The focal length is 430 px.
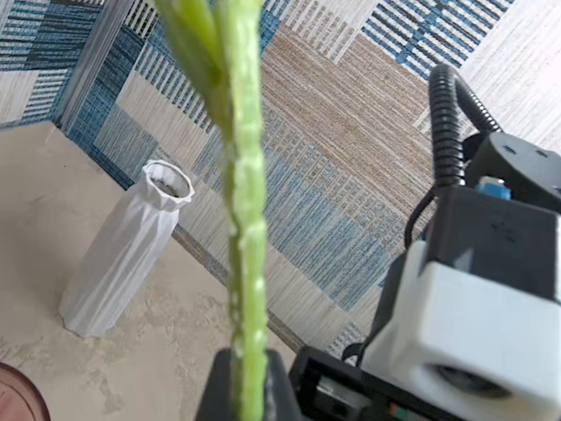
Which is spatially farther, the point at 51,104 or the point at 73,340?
the point at 51,104

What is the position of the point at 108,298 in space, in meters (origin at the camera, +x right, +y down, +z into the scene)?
(-0.225, 0.102, 0.565)

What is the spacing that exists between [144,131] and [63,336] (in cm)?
42.1

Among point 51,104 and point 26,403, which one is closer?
point 26,403

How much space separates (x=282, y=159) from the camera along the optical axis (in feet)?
2.609

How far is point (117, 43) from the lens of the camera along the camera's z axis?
2.681ft

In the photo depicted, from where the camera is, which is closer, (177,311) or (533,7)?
(533,7)

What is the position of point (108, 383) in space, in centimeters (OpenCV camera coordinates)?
(-22.4, 20.2, 57.7)

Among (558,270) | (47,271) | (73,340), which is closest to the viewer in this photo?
(558,270)

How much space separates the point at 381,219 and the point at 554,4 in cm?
40.4

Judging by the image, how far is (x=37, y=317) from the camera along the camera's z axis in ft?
1.865

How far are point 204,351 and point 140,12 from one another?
595 mm

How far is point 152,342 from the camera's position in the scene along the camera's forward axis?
66.0 cm

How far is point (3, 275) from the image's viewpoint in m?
0.575

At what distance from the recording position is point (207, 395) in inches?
3.22

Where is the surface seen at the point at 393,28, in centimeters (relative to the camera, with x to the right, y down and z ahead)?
(18.1, -27.7, 66.5)

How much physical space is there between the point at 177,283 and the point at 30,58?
460mm

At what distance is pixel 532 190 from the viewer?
0.188 metres

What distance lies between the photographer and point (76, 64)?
32.40 inches

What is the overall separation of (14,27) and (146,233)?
42.5cm

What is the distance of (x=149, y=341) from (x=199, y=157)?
0.337 m

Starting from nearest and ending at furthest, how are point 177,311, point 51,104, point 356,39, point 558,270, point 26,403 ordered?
point 558,270 < point 26,403 < point 356,39 < point 177,311 < point 51,104

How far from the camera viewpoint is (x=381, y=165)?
745mm
